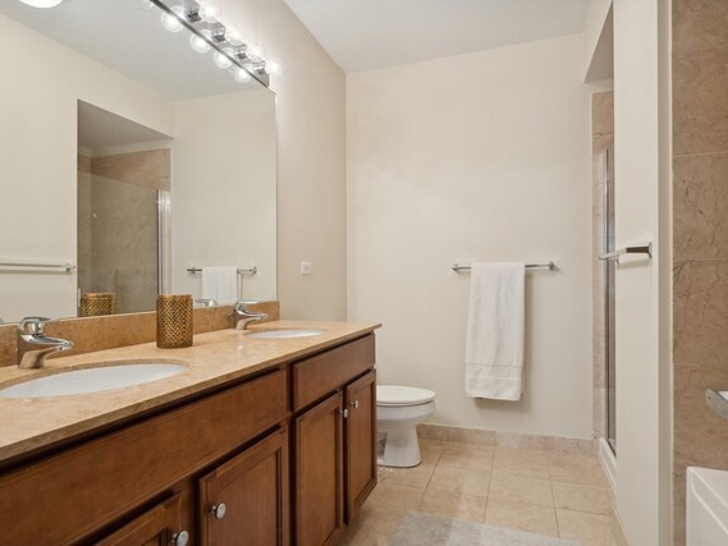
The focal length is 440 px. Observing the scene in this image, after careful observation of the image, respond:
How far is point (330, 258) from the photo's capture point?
2.77 metres

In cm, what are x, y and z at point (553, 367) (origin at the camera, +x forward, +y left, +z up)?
(256, -112, -56)

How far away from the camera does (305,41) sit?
8.13 ft

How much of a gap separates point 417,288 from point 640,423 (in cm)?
158

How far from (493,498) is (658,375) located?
115cm

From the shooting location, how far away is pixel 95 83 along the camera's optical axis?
4.25 feet

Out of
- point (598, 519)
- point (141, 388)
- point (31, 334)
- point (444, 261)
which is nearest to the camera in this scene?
point (141, 388)

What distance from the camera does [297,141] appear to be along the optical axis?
7.84 feet

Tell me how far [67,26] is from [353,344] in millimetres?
1343

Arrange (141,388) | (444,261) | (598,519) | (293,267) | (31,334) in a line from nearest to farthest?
(141,388) < (31,334) < (598,519) < (293,267) < (444,261)

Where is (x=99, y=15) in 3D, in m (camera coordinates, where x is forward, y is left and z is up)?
(1.32, 0.80, 0.78)

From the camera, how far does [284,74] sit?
2.28m

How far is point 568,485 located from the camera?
217cm

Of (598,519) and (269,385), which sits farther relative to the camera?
(598,519)

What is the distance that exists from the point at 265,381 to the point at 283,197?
1.32m

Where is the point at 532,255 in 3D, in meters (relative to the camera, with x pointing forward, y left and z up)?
(2.59, -1.01, 0.11)

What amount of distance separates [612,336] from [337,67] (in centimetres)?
235

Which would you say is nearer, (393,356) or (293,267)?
(293,267)

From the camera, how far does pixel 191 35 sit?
1692mm

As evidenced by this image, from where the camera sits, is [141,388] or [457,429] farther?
[457,429]

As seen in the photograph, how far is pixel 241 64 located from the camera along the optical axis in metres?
1.92

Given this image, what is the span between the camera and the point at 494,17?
2.36m

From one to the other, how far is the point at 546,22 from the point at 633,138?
1320 millimetres
